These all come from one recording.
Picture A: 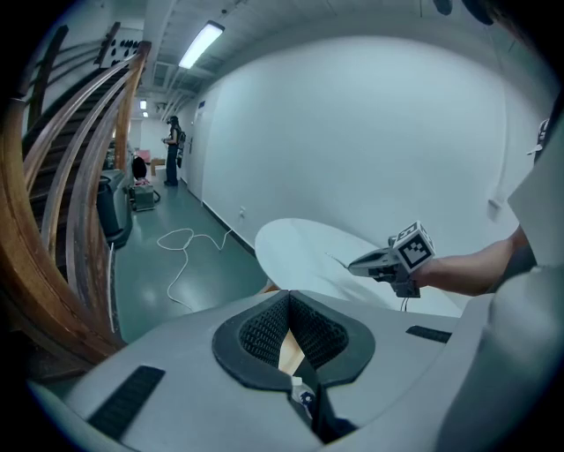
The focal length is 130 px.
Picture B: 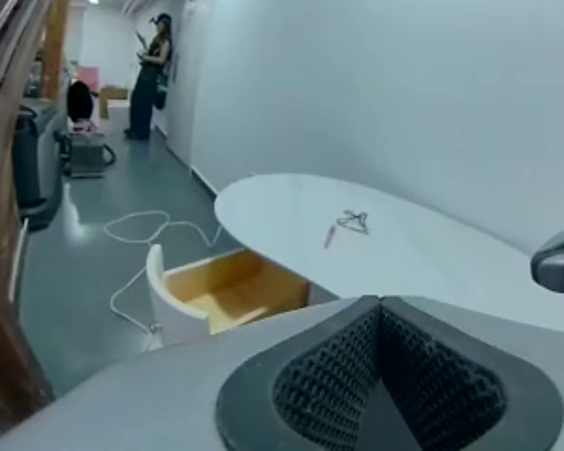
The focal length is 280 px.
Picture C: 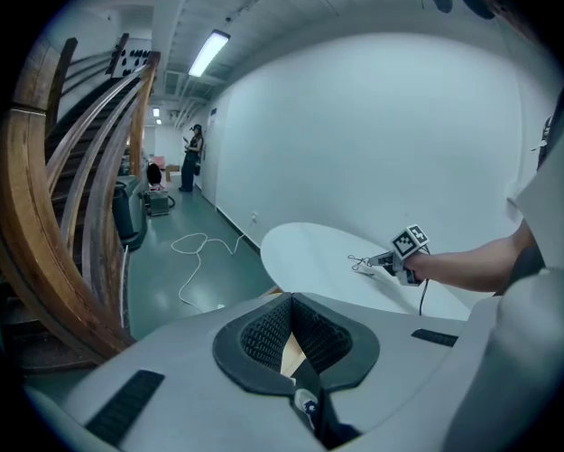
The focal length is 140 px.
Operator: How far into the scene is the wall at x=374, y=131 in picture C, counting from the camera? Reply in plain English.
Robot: Depth: 57.0 cm.
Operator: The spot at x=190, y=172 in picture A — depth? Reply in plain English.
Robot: The camera is 233.5 cm from the spot at x=190, y=172 in picture A.
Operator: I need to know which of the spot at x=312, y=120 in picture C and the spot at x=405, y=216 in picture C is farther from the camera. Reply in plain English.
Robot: It would be the spot at x=312, y=120 in picture C.
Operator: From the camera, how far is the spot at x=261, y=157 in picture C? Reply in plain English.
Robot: 126.6 cm.
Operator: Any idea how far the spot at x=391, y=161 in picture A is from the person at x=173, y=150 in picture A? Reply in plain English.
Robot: Straight line: 366.1 cm.
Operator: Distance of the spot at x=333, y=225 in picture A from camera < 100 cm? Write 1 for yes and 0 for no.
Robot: 1
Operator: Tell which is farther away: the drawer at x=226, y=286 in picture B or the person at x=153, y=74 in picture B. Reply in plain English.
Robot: the person
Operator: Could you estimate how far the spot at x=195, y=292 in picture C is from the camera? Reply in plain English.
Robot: Close to 95.1 cm.
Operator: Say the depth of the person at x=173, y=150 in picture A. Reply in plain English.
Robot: 218.7 cm, roughly.
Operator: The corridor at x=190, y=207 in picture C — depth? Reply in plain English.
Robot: 224.8 cm, roughly.
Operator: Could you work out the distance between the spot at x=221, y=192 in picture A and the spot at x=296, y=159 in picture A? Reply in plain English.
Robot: I get 117.3 cm.
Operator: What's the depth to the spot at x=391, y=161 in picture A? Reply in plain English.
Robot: Approximately 56.1 cm.
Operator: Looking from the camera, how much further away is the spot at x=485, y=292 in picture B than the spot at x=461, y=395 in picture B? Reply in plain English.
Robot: The gap is 42.5 cm.
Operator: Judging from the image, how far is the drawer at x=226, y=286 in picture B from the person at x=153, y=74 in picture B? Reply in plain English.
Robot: They're about 348.8 cm apart.
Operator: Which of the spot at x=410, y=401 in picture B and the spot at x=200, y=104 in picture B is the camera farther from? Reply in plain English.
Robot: The spot at x=200, y=104 in picture B sits farther back.
